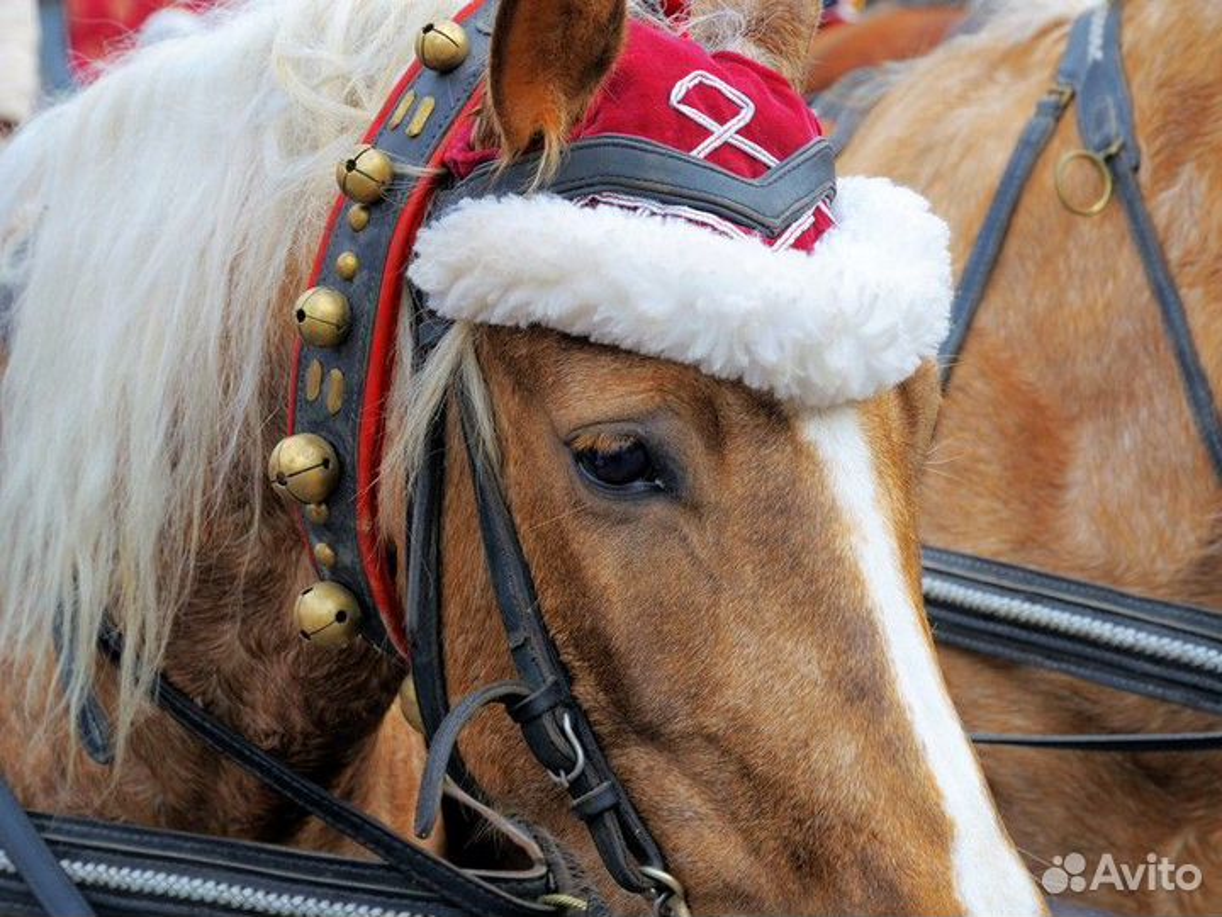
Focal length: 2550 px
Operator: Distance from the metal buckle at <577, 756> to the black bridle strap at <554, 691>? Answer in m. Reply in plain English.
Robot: The distance from the black bridle strap at <554, 691> to the metal buckle at <577, 756> is 0.04 meters.
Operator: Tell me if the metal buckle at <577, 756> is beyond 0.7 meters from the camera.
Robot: yes
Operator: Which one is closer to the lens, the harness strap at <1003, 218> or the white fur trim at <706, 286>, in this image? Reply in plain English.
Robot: Of the two, the harness strap at <1003, 218> and the white fur trim at <706, 286>, the one nearest the camera is the white fur trim.
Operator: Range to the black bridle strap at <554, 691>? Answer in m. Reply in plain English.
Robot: Along the camera's viewing axis, the black bridle strap at <554, 691> is 1.35 meters out.
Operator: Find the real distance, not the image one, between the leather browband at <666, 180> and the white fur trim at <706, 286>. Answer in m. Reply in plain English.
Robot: The Euclidean distance from the leather browband at <666, 180> to the white fur trim at <706, 286> measures 0.07 meters.
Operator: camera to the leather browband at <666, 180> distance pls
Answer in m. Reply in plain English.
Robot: From where the picture was taken, the leather browband at <666, 180> is about 1.33 meters away.
